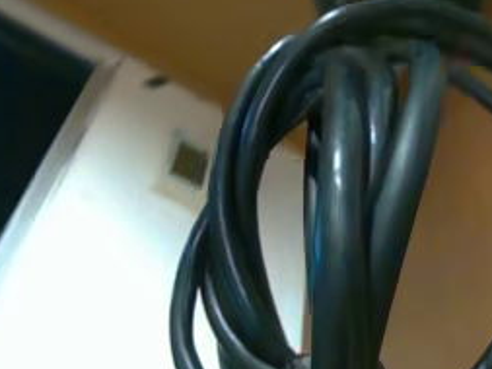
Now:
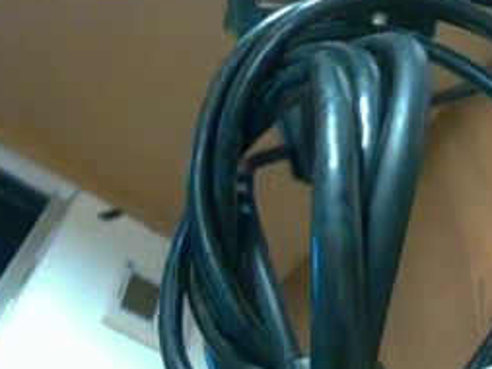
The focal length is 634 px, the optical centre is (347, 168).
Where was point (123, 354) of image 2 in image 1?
[171, 221]
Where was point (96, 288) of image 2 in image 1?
[144, 156]
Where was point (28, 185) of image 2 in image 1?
[72, 52]
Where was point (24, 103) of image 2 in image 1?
out of view
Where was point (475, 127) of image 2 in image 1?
out of view
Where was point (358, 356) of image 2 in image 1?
on the gripper
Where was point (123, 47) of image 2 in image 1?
out of view
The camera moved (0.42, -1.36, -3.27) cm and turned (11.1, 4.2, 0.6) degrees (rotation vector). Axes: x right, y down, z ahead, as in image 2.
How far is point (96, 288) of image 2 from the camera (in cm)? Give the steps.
Same point in image 1: (144, 156)
Lens distortion: small
Corrected for the turn = (144, 156) rotated by (-11.1, -4.2, -0.6) degrees = (88, 284)
Disparity in x = 88 - 96 = -8 px, too small to triangulate
Depth by eye ~ 89.3 cm
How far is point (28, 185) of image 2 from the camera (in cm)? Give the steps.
Same point in image 1: (72, 52)
Lens distortion: small
Corrected for the turn = (72, 52) rotated by (-11.1, -4.2, -0.6) degrees = (19, 177)
Disparity in x = 19 - 28 = -9 px, too small to triangulate
Depth by eye ~ 100.0 cm
